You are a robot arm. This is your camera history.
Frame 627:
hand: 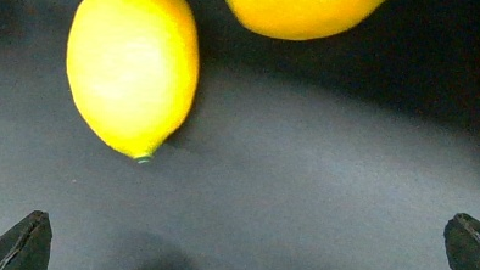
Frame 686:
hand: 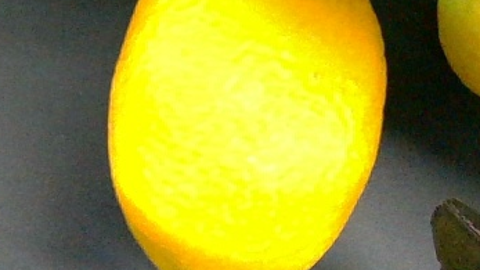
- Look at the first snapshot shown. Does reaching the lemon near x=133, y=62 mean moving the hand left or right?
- Left.
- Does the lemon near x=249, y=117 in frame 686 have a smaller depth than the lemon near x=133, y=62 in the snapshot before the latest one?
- Yes.
